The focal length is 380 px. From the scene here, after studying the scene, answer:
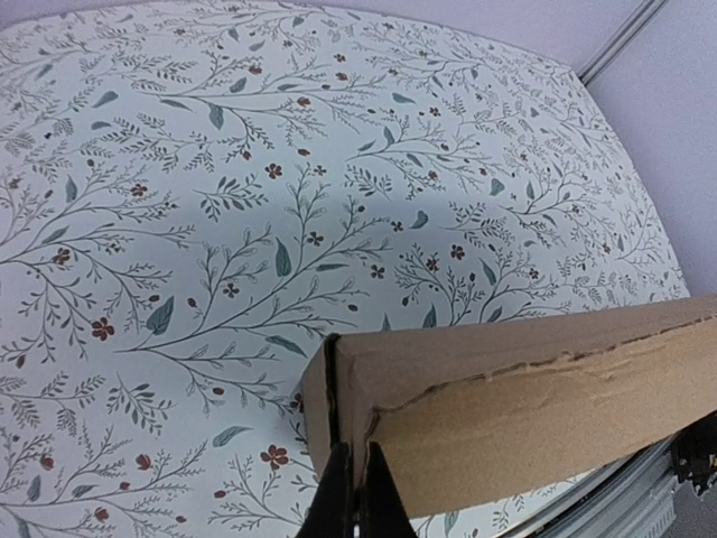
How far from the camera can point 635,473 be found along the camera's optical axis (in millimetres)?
342

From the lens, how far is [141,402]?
238 mm

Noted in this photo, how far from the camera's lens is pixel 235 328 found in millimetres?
283

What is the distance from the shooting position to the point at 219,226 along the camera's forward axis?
311mm

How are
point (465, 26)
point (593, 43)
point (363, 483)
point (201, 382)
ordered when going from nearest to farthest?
1. point (363, 483)
2. point (201, 382)
3. point (465, 26)
4. point (593, 43)

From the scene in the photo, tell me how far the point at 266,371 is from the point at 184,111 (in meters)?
0.271

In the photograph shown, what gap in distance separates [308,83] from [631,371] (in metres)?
0.420

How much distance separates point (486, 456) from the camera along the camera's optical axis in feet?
0.355

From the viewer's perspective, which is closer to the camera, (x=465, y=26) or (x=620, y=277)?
(x=620, y=277)

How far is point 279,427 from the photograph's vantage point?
0.264 metres

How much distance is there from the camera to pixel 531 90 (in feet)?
1.913

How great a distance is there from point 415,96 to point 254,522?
0.490 meters

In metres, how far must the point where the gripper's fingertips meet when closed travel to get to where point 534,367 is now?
0.069

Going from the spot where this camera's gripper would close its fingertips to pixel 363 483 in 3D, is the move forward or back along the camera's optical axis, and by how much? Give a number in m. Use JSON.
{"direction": "back", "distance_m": 0.021}

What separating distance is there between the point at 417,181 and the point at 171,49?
1.095 feet

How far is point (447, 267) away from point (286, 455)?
227 mm

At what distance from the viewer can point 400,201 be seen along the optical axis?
38.1 cm

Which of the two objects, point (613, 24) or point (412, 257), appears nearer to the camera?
point (412, 257)

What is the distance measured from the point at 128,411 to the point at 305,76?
1.287 feet

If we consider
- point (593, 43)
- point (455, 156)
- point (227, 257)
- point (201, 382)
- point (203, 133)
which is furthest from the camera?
point (593, 43)

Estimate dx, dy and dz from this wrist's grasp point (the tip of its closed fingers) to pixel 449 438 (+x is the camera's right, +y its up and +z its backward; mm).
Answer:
(29, -2, -15)

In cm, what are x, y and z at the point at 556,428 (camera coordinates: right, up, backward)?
(7.2, -5.9, -11.5)

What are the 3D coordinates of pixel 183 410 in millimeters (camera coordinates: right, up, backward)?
(-125, -107, -246)

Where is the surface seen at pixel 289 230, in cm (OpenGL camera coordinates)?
(-5.7, 2.9, -33.0)

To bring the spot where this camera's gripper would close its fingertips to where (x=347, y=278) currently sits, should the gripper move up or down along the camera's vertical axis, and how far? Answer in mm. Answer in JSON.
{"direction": "up", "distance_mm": 40}

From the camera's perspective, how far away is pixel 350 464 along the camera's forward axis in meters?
0.075

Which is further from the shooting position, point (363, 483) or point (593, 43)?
point (593, 43)
